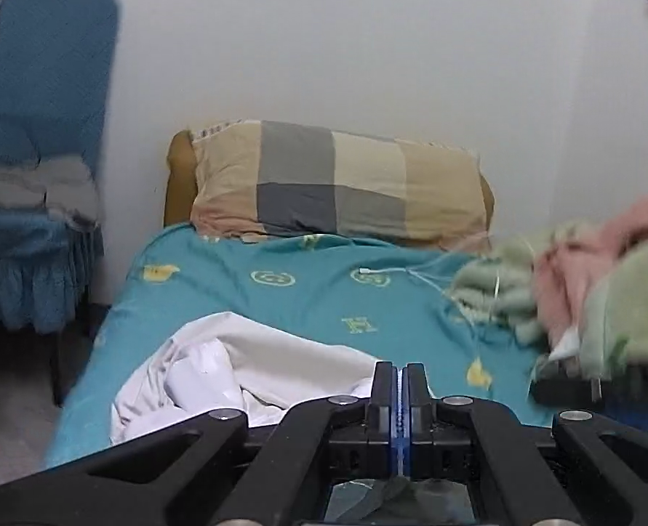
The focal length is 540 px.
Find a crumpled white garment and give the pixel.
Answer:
(220, 373)

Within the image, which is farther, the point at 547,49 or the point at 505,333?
the point at 547,49

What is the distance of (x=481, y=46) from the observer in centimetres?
140.0

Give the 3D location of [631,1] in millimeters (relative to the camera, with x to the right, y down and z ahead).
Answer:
(841, -740, 1215)

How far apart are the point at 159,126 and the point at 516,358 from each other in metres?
1.042

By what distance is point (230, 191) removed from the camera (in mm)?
1153

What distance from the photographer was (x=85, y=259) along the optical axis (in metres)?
1.167

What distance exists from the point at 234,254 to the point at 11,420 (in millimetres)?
635

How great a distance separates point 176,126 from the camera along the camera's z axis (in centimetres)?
135.1

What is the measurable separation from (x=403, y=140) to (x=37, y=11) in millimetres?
1032

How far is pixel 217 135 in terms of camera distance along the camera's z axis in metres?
1.243

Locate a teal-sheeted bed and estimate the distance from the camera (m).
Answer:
(322, 300), 0.849 m

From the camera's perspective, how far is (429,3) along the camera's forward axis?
1.346 meters

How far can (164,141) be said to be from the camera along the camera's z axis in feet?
4.453

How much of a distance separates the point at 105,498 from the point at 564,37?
67.26 inches

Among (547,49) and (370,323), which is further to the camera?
(547,49)

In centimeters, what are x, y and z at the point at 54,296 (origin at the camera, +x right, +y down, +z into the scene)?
(-55.8, 7.1, 102.2)

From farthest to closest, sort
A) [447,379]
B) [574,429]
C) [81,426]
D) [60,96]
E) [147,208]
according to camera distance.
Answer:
[147,208] → [60,96] → [447,379] → [81,426] → [574,429]

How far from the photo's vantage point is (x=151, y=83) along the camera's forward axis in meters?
1.313
